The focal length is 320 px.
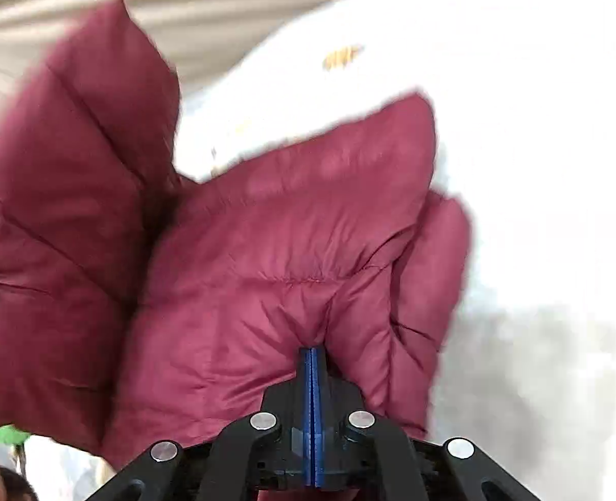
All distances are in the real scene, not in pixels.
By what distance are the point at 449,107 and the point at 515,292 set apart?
0.531 feet

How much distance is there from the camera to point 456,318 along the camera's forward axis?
0.146 m

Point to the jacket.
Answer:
(258, 254)

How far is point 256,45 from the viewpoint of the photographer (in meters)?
0.449

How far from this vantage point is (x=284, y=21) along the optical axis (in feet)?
1.335

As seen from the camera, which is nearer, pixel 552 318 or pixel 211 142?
pixel 552 318

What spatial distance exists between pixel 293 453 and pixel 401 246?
0.089 m

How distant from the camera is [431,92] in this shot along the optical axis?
242mm

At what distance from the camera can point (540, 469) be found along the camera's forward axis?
8.3cm

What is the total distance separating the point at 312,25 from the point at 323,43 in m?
0.085

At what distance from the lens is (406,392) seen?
0.103 metres

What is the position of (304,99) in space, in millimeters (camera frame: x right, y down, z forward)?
(-4, -181, 350)

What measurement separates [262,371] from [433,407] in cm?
8.5

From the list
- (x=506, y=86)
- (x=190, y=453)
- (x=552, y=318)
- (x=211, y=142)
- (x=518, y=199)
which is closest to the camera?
(x=190, y=453)

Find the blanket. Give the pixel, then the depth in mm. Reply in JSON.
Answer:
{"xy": [565, 191], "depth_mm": 134}

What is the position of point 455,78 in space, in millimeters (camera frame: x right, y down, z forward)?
(131, -157, 232)

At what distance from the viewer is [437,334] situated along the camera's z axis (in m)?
0.120

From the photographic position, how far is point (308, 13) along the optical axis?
402 millimetres

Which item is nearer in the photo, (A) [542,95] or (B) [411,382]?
(B) [411,382]
